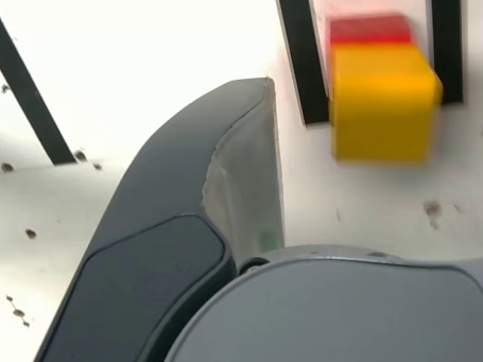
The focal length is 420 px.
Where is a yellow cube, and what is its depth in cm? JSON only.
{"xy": [385, 100], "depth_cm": 16.4}
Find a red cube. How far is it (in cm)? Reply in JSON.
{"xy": [369, 31], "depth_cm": 20.3}
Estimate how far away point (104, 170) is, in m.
0.301
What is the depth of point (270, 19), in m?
0.235
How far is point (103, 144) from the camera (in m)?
0.290
